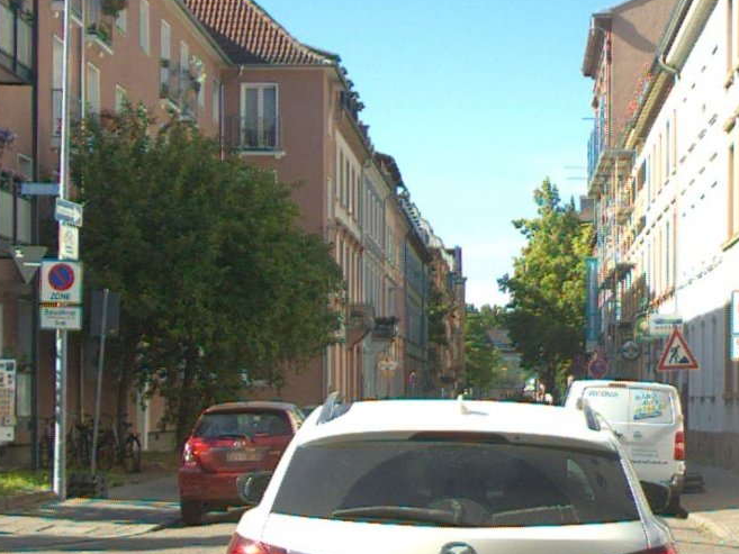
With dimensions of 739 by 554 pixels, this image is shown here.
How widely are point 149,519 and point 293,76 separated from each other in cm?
4058

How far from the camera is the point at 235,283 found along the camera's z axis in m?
37.4

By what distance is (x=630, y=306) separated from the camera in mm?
75455

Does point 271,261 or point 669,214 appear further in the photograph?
point 669,214

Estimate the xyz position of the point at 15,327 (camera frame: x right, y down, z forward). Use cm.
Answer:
(-697, 99, 3724)

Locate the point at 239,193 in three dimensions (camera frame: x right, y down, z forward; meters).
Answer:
(-2.77, -1.69, 40.00)

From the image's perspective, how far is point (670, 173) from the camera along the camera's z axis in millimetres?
57000

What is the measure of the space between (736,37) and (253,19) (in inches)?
1100

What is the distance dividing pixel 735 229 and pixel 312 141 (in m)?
24.1

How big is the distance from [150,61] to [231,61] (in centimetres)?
1243

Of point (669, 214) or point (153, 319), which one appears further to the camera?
point (669, 214)

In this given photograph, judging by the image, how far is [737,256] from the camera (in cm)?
4010

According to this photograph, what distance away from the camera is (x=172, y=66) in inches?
2086

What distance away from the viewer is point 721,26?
43290 mm

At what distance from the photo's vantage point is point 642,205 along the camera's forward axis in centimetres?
6960

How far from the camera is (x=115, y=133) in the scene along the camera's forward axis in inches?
1531

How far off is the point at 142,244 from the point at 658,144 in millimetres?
29415

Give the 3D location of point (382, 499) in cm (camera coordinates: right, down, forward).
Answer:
(5, 74, 634)

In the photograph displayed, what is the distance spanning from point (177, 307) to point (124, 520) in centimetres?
1247

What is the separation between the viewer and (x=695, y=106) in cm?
5034
